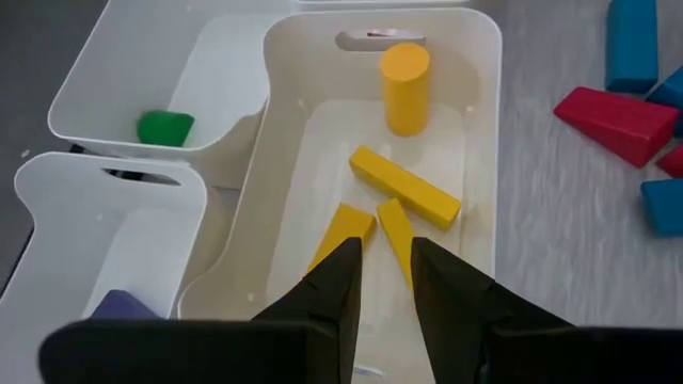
1. If fog creeps into the image from the bottom edge, which of the long yellow block seen at (x=421, y=196) or the yellow cylinder seen at (x=403, y=63) is swallowed first? Return JSON.
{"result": "the long yellow block"}
2. Going to the long yellow block seen at (x=421, y=196) after the green block seen at (x=164, y=126), would the gripper head right or left? Return JSON.
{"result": "right"}
3. Viewing this photo the right way up, on which side of the green block seen at (x=164, y=126) does the yellow cylinder seen at (x=403, y=63) appear: right or left? Return JSON.
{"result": "right"}
